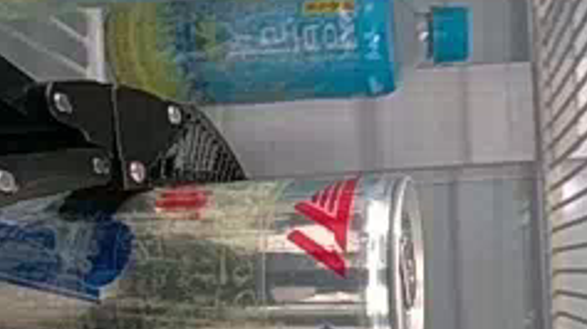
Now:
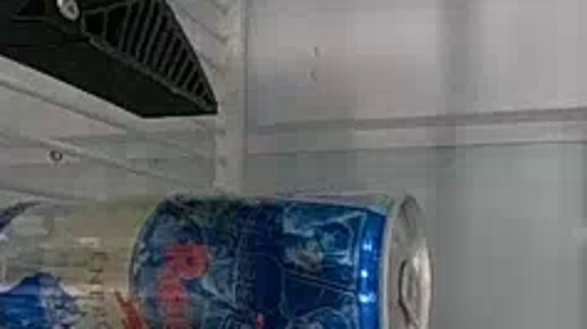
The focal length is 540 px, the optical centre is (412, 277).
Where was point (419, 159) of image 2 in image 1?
hidden
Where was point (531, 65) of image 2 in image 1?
[413, 140]
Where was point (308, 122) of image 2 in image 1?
[272, 176]
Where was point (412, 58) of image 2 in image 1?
[339, 135]
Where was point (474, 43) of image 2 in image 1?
[377, 126]
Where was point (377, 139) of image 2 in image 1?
hidden
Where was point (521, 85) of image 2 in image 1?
[408, 152]
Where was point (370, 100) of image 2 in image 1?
[313, 161]
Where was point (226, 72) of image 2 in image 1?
hidden
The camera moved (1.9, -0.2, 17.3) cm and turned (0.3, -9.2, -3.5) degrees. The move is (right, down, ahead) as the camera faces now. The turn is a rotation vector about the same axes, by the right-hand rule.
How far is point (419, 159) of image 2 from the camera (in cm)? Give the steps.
Same point in image 1: hidden, so can't triangulate
Depth by eye ≈ 29.2 cm
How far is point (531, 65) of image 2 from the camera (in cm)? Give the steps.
Same point in image 1: (413, 140)
Lens distortion: small
With the camera's turn undone = (413, 140) rotated by (-0.3, 9.2, 3.5) degrees = (509, 144)
Parallax in y = 144 - 65 = 79 px
Pixels from centre = 144 - 277 = -133 px
Depth = (focal length × move down - pixels from centre × move ahead) / parallax = (540 × (-0.2) - (-133) × 17.3) / 79 = (-108 - (-2300.9)) / 79 = 2192.9 / 79 = 27.8 cm
